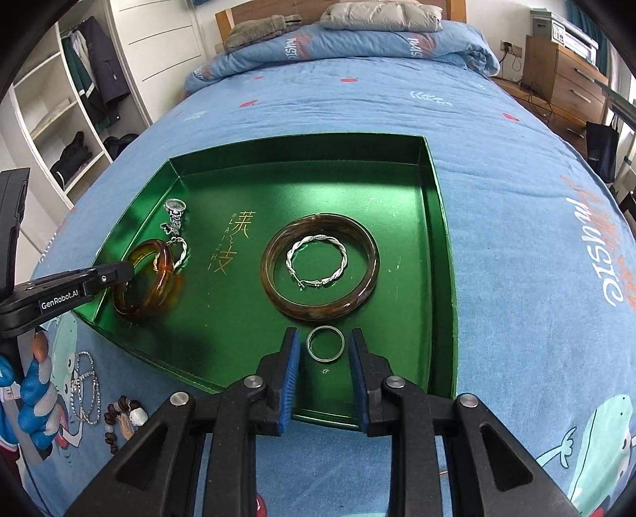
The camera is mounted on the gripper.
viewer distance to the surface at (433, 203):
153 millimeters
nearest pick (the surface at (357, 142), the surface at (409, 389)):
The surface at (409, 389)
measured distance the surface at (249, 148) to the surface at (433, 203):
185 millimeters
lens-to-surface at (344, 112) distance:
323 millimeters
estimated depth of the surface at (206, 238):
190 millimeters
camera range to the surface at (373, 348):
126 millimeters
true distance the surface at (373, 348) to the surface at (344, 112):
349 millimeters
